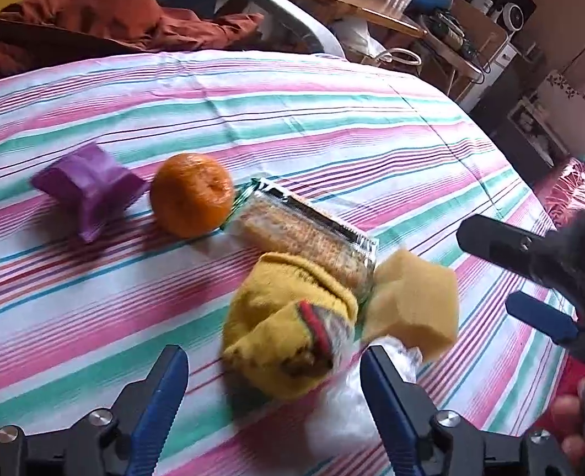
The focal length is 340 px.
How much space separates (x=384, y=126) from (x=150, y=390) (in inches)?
15.44

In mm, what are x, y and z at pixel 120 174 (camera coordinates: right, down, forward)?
(-99, -38, 176)

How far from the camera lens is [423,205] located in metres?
0.33

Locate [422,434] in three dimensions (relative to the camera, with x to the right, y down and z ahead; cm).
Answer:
(3.4, 5.0, 7.3)

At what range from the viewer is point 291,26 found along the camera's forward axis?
596 millimetres

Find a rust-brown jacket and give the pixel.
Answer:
(5, 35)

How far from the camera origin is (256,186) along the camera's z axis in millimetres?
224

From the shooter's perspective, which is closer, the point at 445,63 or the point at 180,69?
the point at 180,69

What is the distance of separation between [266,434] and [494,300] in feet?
0.85

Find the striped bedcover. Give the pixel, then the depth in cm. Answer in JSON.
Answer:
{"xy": [5, 316], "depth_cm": 12.6}

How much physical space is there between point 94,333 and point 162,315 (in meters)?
0.04

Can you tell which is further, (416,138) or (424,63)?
(424,63)

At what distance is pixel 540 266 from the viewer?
10.3 cm

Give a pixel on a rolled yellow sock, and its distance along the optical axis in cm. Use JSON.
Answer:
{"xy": [286, 333], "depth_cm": 14.0}

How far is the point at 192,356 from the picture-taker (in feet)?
0.53

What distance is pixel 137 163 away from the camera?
0.717 feet

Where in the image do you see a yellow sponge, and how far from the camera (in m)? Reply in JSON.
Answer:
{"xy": [413, 305], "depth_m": 0.193}

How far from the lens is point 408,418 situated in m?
0.08

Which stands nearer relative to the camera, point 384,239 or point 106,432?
point 106,432

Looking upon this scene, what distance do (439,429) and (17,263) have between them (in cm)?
20.9

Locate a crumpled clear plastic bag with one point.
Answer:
[342,410]

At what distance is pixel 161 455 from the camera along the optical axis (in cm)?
12.5
